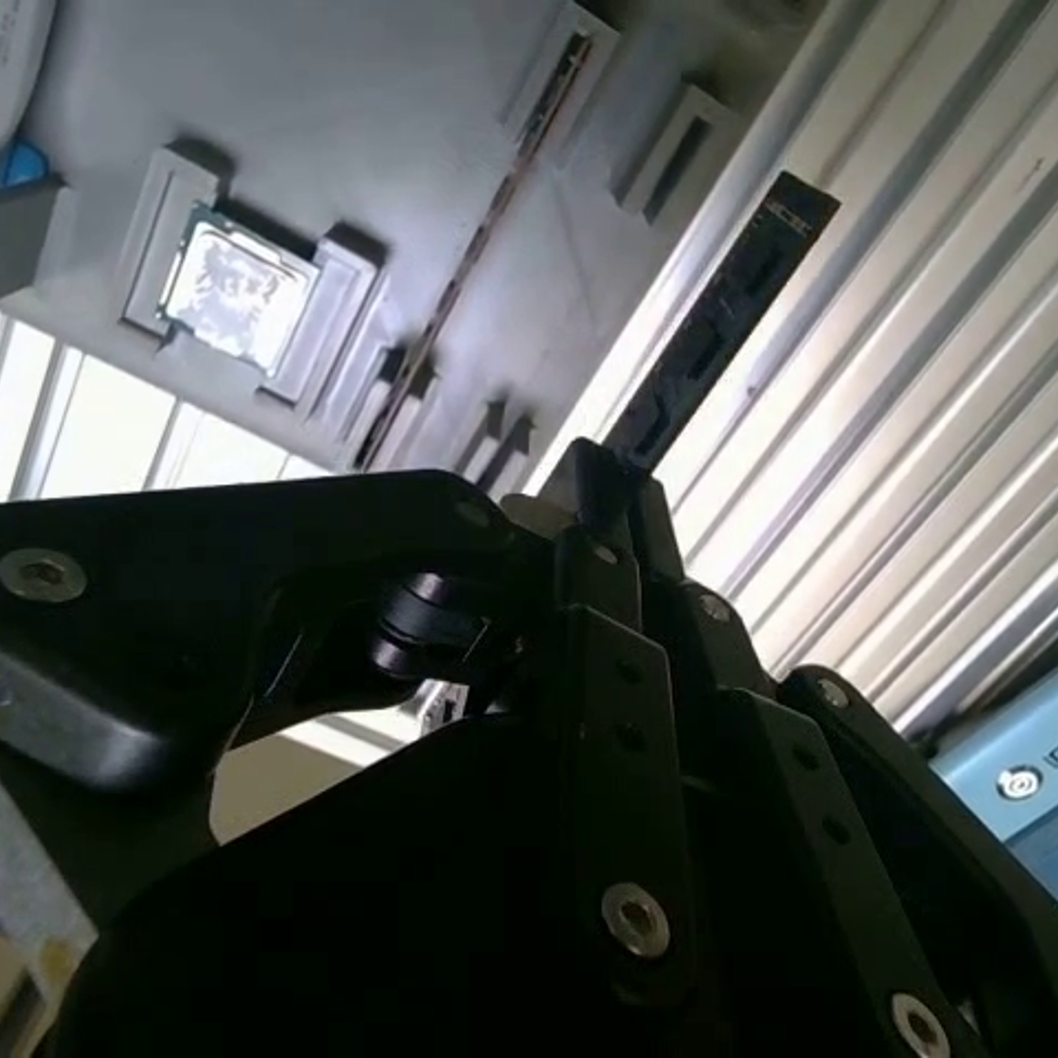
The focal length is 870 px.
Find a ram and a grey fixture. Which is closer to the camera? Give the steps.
Ram: at (719, 331), depth ≈ 13.8 cm
Grey fixture: at (314, 113), depth ≈ 23.7 cm
Depths: 13.8 < 23.7
Closer: ram
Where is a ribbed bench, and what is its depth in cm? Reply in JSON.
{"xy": [1017, 331], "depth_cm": 27.7}
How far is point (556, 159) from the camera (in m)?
0.244
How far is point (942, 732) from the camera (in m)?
0.361
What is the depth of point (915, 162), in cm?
25.2
